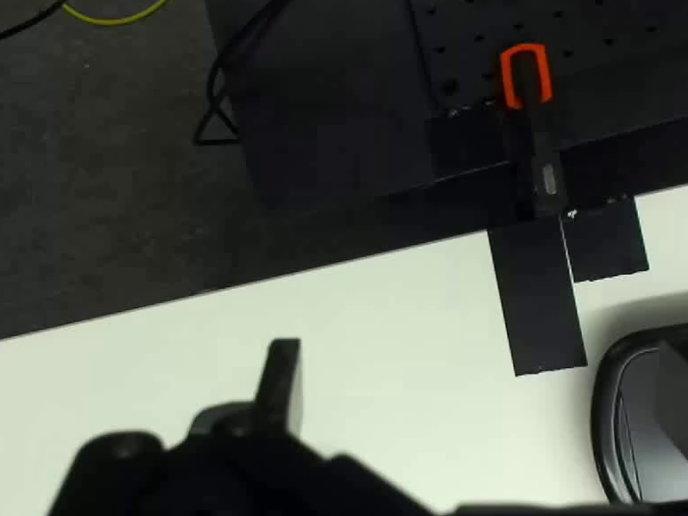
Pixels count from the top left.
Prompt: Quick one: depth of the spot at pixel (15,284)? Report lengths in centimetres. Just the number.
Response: 167.2

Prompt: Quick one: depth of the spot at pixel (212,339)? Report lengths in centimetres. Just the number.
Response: 51.8

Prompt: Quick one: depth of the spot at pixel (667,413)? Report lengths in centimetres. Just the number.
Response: 15.2

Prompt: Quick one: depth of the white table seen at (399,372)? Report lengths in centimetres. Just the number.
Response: 48.9

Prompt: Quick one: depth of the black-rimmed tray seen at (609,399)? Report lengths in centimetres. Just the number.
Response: 43.6

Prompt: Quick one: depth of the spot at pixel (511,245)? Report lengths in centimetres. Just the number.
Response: 47.1

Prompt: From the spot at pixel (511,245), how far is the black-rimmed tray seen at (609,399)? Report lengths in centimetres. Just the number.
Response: 12.4

